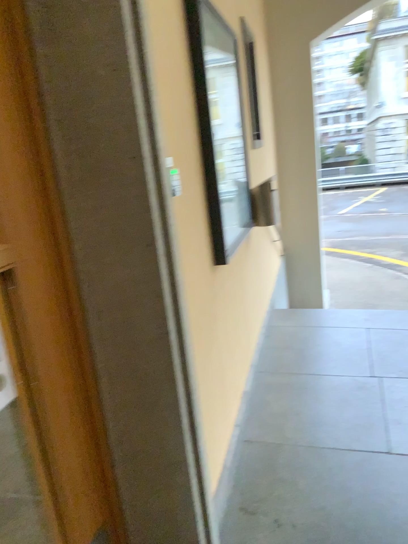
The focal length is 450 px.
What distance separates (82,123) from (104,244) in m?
0.32

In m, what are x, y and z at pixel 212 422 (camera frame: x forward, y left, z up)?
(1.80, -0.04, -0.62)

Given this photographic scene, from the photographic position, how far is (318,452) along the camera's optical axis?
2.04m

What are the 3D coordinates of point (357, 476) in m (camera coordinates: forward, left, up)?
(1.88, -0.64, -0.87)

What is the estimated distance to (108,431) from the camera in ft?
4.56

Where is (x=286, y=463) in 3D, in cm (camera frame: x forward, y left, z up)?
(199, -37, -87)

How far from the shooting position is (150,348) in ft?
4.30

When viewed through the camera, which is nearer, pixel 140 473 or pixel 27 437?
pixel 27 437

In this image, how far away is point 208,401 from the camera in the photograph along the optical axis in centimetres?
173

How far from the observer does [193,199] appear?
1.66 m

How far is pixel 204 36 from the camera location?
1.85 metres

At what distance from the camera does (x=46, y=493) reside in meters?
1.50

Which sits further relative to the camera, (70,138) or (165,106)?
(165,106)

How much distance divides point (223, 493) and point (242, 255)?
1.22 metres

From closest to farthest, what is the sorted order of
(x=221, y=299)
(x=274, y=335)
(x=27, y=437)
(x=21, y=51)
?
1. (x=21, y=51)
2. (x=27, y=437)
3. (x=221, y=299)
4. (x=274, y=335)

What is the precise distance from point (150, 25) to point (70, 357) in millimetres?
893

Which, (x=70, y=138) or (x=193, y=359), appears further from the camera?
(x=193, y=359)

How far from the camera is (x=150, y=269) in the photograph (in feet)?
4.09

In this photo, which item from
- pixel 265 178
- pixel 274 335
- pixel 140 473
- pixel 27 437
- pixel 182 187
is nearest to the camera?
pixel 27 437

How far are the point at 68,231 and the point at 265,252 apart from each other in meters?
2.23

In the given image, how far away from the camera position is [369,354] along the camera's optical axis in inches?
114

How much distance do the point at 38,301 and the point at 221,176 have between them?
3.48 ft

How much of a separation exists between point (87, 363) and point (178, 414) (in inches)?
12.3
